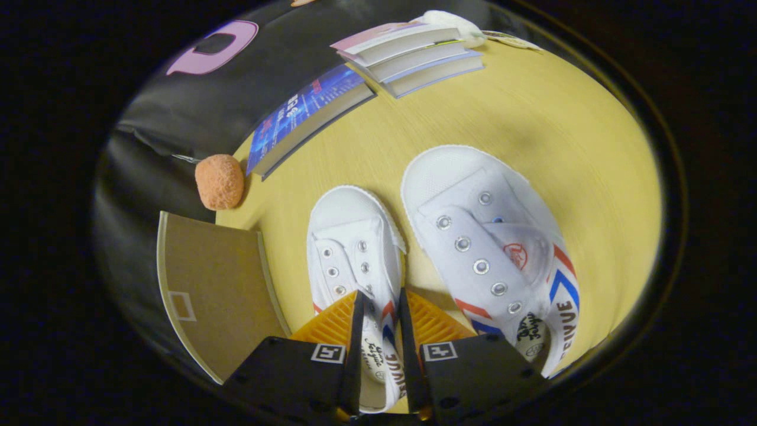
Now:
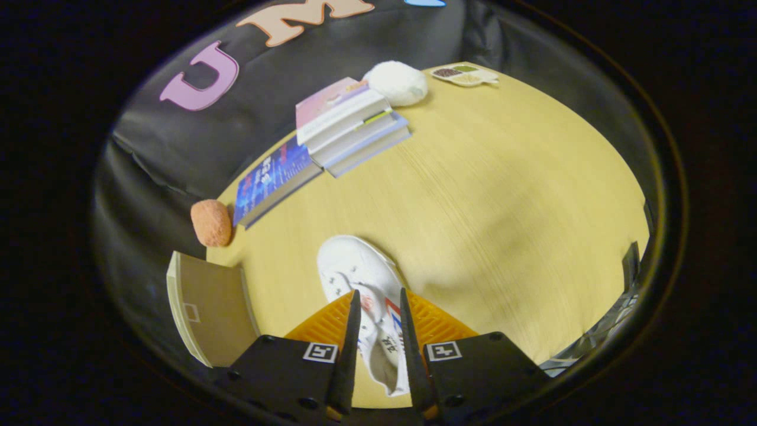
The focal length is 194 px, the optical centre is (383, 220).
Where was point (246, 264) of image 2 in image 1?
[265, 223]
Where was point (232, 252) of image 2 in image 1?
[247, 213]
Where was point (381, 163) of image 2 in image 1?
[459, 85]
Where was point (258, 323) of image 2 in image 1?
[280, 304]
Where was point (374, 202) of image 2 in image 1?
[466, 119]
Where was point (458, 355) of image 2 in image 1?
on the gripper
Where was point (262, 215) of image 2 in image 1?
[288, 155]
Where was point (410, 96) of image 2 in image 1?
[470, 39]
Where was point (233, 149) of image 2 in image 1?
[247, 104]
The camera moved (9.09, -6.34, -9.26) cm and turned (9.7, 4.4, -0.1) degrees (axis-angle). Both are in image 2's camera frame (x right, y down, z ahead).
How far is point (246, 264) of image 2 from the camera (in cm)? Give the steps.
Same point in image 1: (265, 223)
Lens distortion: too large to triangulate
Depth by eye ≈ 34.8 cm
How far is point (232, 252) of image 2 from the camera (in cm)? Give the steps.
Same point in image 1: (247, 213)
Lens distortion: too large to triangulate
Depth by eye ≈ 39.0 cm
